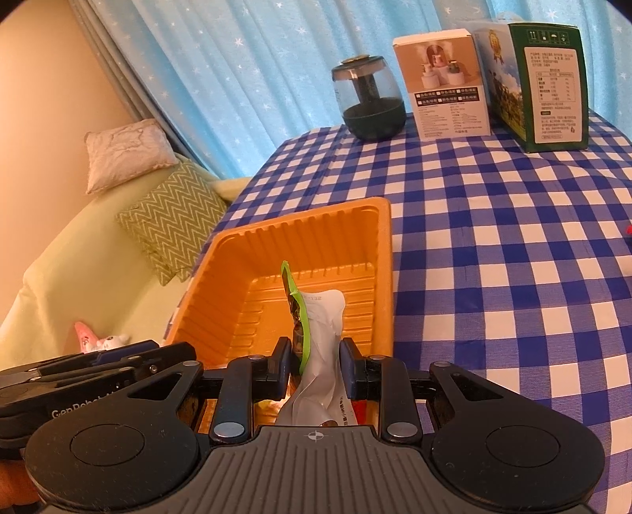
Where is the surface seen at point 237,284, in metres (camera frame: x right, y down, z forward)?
(-0.095, 0.013, 0.353)

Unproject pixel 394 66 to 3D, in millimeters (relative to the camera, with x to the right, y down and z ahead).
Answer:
(203, -535, 607)

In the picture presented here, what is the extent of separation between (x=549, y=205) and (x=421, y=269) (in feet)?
0.620

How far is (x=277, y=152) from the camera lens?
0.687m

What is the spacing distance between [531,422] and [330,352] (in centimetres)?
9.5

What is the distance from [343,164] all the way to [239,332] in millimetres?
344

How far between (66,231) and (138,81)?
76.5 centimetres

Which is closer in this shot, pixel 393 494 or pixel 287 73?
pixel 393 494

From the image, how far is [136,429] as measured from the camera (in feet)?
0.165

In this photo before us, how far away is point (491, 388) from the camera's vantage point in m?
0.069

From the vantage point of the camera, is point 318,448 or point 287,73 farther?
point 287,73

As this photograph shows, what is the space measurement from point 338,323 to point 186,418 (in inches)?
3.59

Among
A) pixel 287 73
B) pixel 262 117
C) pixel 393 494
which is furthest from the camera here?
pixel 262 117

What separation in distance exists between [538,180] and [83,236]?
4.604 feet

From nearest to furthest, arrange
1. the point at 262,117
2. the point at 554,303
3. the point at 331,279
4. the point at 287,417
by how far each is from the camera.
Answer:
the point at 287,417
the point at 554,303
the point at 331,279
the point at 262,117

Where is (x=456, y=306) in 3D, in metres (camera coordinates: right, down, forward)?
(0.127, 0.030, 0.244)

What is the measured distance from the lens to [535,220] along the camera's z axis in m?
0.261

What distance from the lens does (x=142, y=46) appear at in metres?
0.832

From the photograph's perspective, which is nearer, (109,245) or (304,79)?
(304,79)

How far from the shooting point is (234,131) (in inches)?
43.43

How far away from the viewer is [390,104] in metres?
0.479

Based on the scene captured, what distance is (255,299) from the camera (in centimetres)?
35.0

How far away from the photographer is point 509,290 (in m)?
0.229
